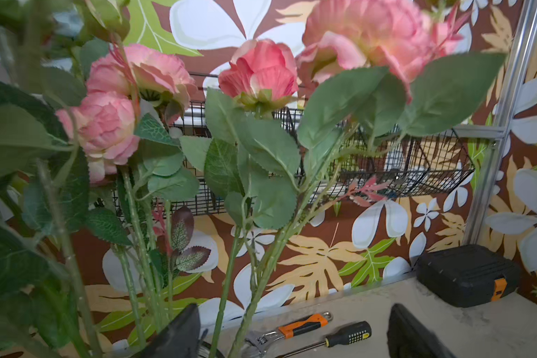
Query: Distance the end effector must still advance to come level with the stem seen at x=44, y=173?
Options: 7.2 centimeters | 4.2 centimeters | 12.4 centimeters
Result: 4.2 centimeters
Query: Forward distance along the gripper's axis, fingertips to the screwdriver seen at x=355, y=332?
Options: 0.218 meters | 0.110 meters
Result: 0.218 meters
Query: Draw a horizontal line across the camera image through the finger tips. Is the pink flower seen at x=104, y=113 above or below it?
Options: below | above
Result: above
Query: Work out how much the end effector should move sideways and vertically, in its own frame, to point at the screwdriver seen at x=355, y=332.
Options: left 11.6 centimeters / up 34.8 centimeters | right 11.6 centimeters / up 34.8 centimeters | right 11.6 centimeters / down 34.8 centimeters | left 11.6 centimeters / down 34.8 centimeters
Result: right 11.6 centimeters / down 34.8 centimeters
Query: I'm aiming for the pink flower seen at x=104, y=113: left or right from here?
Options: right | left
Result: left
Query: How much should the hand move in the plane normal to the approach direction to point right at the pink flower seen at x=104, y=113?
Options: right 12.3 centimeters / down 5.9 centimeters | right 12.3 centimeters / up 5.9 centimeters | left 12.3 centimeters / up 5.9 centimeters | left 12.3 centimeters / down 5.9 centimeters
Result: left 12.3 centimeters / up 5.9 centimeters
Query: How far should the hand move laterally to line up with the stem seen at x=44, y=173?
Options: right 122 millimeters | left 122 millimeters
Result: left 122 millimeters
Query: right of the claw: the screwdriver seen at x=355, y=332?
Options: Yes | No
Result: Yes
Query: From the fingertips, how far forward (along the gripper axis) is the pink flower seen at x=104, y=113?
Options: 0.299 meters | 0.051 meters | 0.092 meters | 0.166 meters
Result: 0.092 meters
